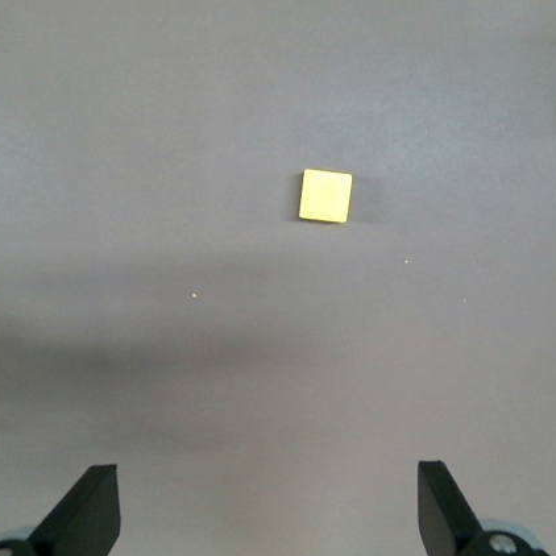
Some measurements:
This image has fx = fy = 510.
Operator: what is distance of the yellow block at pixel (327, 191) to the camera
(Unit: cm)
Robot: 52.7cm
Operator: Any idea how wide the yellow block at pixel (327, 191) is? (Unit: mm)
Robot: 49mm
